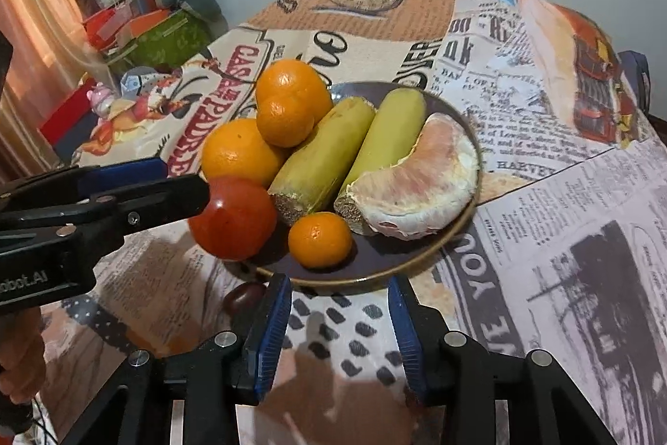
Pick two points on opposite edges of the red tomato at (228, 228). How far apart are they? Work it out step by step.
Real span: about 4.6 cm
Endpoints: (214, 255), (254, 182)
Span in pixels = sqrt((254 - 214)^2 + (255 - 182)^2) = 83 px
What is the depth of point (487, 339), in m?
0.132
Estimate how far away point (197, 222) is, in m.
0.148
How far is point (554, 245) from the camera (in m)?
0.151
